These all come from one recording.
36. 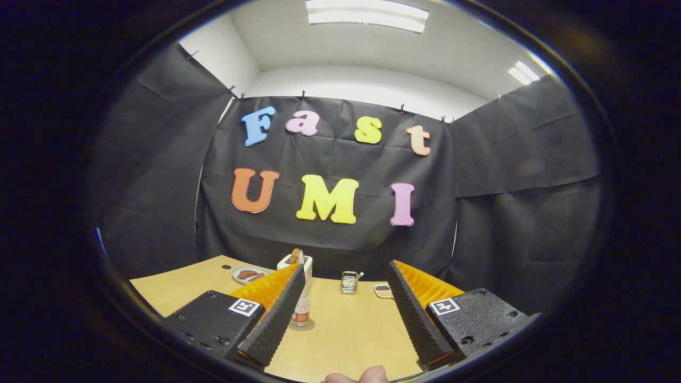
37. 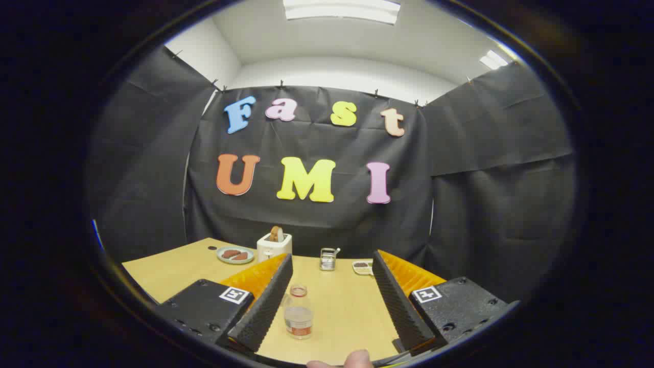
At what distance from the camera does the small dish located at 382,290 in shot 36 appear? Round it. 27 in
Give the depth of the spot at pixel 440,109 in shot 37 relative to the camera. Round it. 37 in
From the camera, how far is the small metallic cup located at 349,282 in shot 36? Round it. 28 in
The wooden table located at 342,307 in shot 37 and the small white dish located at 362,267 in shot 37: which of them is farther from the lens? the small white dish
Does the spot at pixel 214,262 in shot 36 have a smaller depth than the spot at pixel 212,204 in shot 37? yes
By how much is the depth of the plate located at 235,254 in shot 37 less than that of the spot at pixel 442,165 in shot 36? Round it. 16 in
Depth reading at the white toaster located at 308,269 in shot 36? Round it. 26 in
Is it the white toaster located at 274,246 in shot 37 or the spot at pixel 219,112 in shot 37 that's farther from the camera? the spot at pixel 219,112 in shot 37
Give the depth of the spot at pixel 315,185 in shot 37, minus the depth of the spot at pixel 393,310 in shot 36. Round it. 20 in
